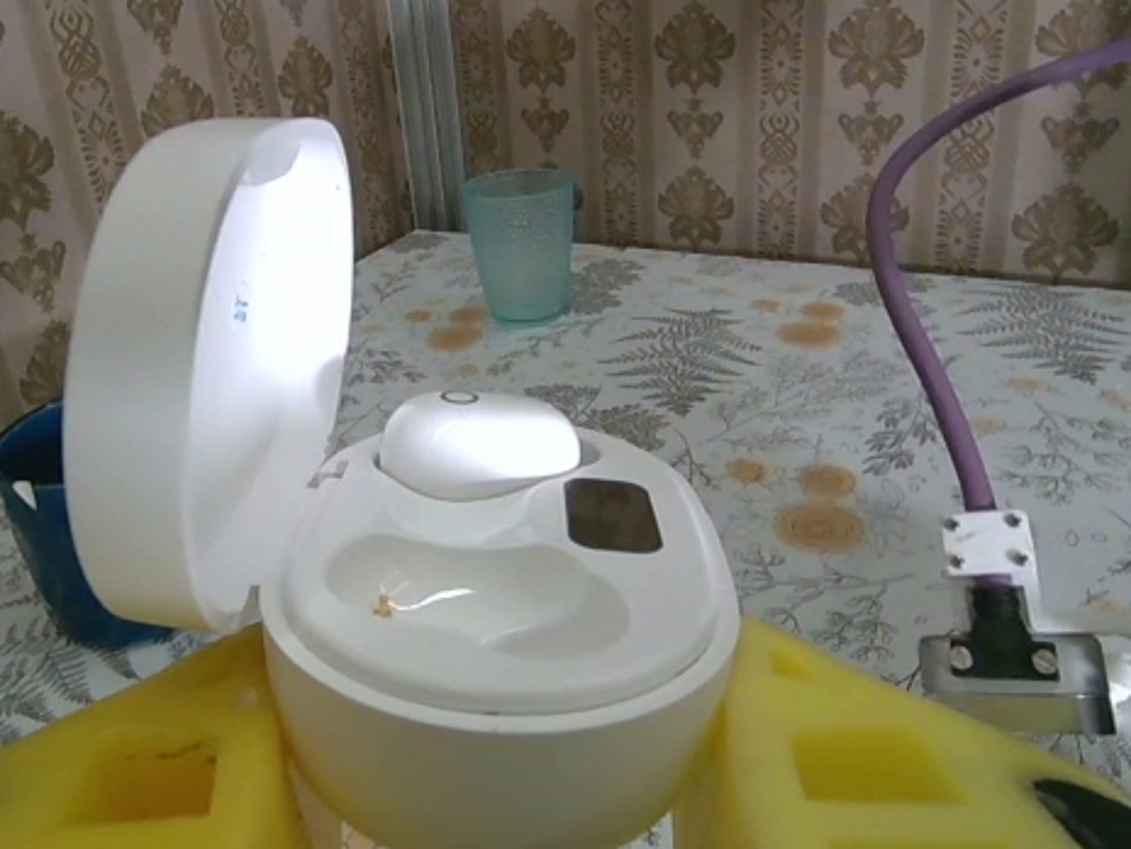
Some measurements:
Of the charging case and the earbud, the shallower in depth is the charging case.
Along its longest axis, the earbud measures 19 mm.
